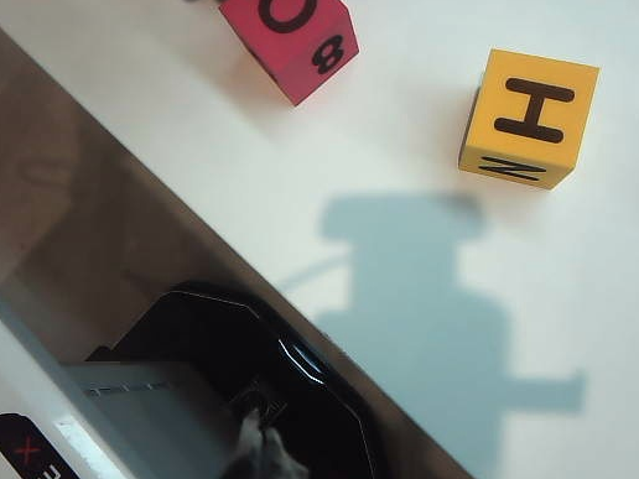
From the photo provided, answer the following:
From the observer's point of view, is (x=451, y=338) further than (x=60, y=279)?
No

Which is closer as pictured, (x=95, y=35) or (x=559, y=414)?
(x=559, y=414)

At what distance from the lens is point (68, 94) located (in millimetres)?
356

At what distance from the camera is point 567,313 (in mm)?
296

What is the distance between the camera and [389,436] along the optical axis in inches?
40.10

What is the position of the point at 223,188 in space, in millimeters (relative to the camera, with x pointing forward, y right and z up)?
(331, -57, 30)

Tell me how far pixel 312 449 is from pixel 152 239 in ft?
1.73

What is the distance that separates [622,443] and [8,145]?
4.264 ft

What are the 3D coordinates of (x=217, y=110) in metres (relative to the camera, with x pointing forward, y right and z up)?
(0.335, -0.061, 0.077)

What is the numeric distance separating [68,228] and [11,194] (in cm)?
15.7

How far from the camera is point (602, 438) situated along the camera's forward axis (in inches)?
11.38

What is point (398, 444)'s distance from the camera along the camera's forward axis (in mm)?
1016

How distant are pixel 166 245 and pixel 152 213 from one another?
0.243 feet

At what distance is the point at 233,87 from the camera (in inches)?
13.19

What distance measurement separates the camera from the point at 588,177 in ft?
0.98

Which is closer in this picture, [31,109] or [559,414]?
[559,414]

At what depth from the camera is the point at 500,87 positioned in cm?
26.4

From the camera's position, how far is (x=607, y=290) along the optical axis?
0.966ft

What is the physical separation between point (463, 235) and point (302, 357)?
2.290 ft

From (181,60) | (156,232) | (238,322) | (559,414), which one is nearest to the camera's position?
(559,414)

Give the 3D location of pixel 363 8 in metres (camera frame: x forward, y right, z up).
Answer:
(0.327, 0.026, 0.135)

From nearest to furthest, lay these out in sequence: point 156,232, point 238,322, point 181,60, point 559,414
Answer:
point 559,414
point 181,60
point 238,322
point 156,232

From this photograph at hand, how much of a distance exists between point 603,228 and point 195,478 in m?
0.47
